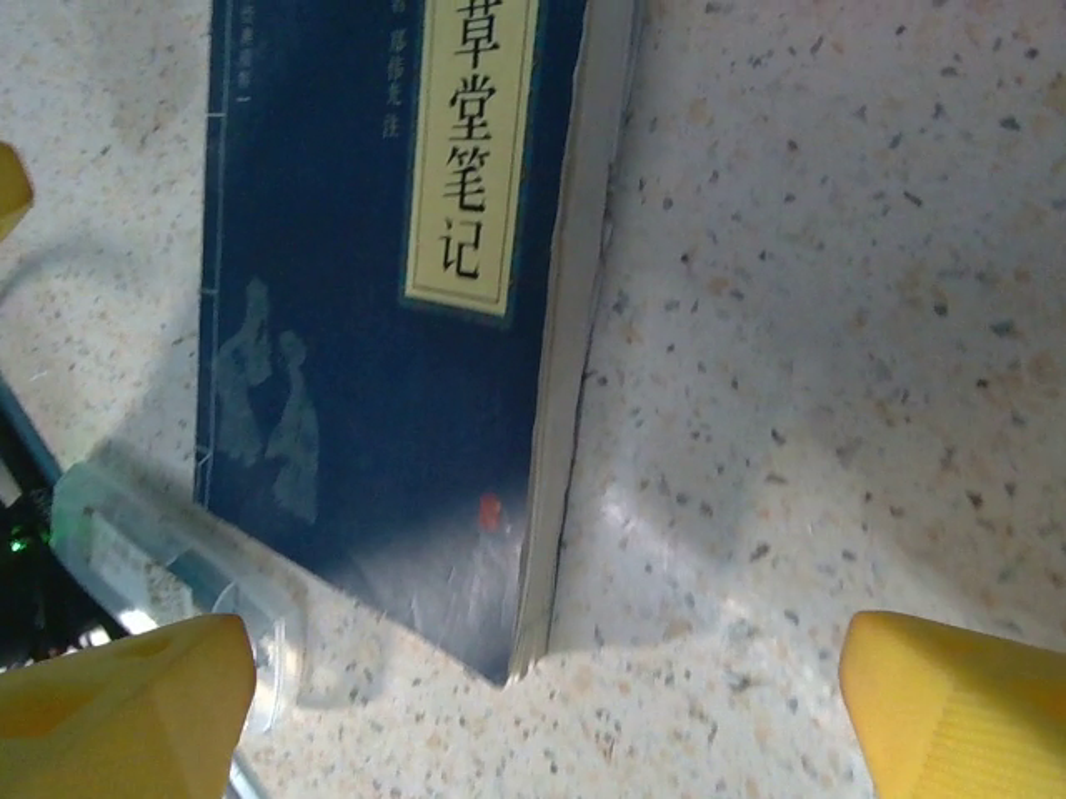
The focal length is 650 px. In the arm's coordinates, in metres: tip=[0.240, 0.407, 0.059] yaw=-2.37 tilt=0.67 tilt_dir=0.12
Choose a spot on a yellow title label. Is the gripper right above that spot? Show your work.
Yellow title label: at (475, 40)
Spot straight below the gripper: (664, 562)
Gap right in the image ≈ -0.031 m
Gap up in the image ≈ 0.103 m
Image right, in the arm's axes = (cos(yaw), sin(yaw)) = (cos(-2.37), sin(-2.37)) = (-0.717, -0.697)
Image up, in the arm's axes = (-sin(yaw), cos(yaw)) = (0.697, -0.717)
Move = gap right × image right + gap up × image up = -0.031 × (-0.717, -0.697) + 0.103 × (0.697, -0.717) = (0.094, -0.052) m
Goal = tip + move = (0.240, 0.407) + (0.094, -0.052) = (0.334, 0.355) m
Length of the move = √(0.094² + (-0.052)²) = 0.107 m
Lined up (within 0.02 m)? 0.107 ≥ 0.02, so no
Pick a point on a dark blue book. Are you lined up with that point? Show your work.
Dark blue book: at (408, 153)
Spot straight below the gripper: (664, 562)
Gap right in the image ≈ -0.051 m
Gap up in the image ≈ 0.086 m
Image right, in the arm's axes = (cos(yaw), sin(yaw)) = (cos(-2.37), sin(-2.37)) = (-0.717, -0.697)
Image up, in the arm's axes = (-sin(yaw), cos(yaw)) = (0.697, -0.717)
Move = gap right × image right + gap up × image up = -0.051 × (-0.717, -0.697) + 0.086 × (0.697, -0.717) = (0.097, -0.026) m
Goal = tip + move = (0.240, 0.407) + (0.097, -0.026) = (0.337, 0.381) m
Length of the move = √(0.097² + (-0.026)²) = 0.100 m
Lined up (within 0.02 m)? 0.100 ≥ 0.02, so no
